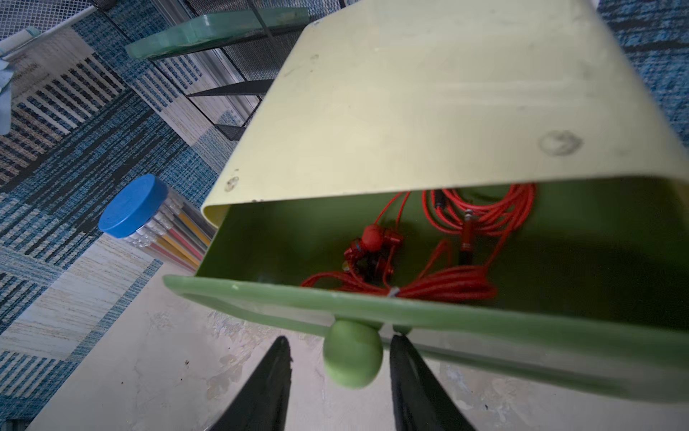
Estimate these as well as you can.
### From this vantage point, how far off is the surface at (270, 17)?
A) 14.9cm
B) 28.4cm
B) 28.4cm

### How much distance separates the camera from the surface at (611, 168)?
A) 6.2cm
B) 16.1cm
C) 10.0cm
A) 6.2cm

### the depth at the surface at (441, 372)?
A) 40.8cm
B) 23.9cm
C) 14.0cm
B) 23.9cm

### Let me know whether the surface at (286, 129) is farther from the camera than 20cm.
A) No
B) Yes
A) No

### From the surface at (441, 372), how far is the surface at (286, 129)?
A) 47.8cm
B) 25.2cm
B) 25.2cm

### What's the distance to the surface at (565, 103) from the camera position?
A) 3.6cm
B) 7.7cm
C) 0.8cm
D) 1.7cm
B) 7.7cm

